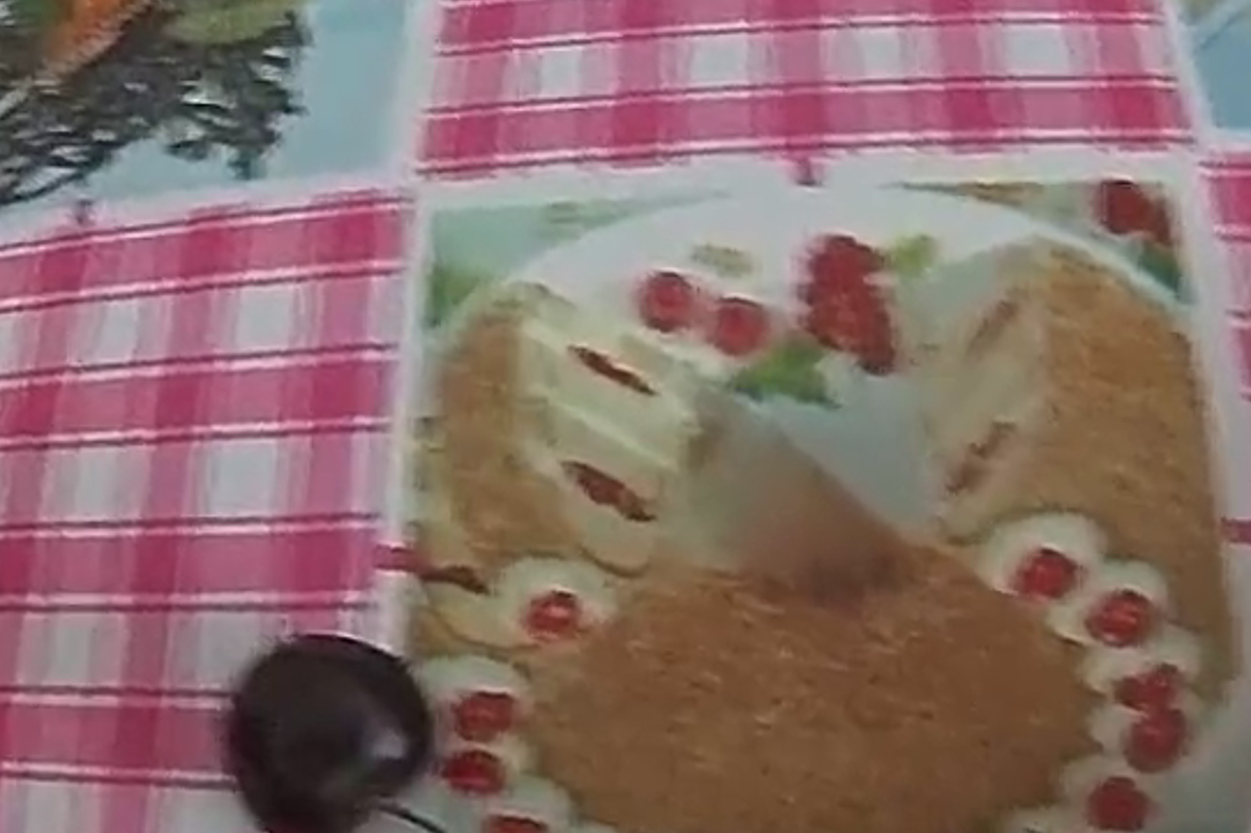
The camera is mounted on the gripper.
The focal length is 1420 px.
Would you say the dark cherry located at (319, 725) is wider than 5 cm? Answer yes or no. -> no
